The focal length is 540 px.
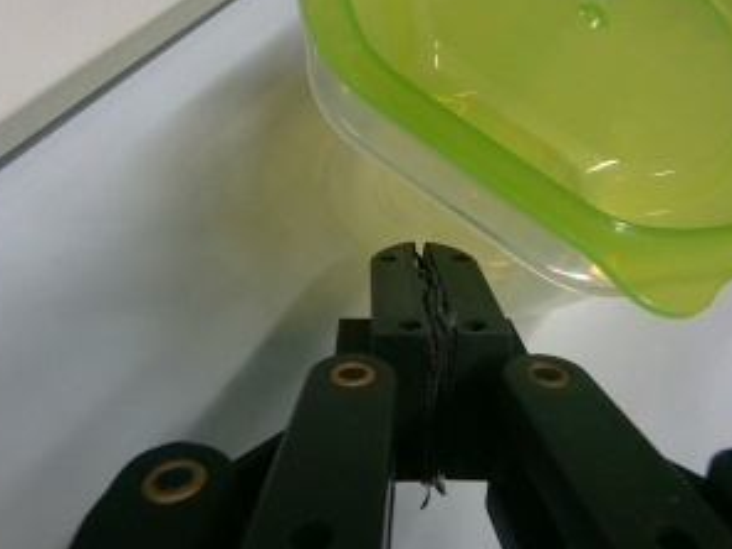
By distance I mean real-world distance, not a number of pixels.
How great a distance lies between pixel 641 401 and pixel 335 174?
0.096 meters

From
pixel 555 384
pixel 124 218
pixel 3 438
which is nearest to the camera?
pixel 555 384

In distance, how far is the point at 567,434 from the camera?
0.061 meters

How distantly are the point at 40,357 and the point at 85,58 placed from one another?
71mm

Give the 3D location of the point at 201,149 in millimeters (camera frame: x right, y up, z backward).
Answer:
(-42, 32, -138)

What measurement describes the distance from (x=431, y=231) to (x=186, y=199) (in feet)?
0.198

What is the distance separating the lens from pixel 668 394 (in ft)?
0.439

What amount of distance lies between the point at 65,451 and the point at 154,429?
0.054ft

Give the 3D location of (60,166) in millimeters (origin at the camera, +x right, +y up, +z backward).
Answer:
(-73, 26, -128)

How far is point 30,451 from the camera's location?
102 mm

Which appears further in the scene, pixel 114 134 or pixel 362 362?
pixel 114 134

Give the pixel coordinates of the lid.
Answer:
(587, 112)

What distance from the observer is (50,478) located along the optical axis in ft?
0.330

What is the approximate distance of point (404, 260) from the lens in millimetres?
104

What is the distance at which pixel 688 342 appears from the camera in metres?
0.142

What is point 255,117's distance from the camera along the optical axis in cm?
14.5

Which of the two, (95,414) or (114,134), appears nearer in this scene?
(95,414)

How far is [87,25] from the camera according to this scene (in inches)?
5.16
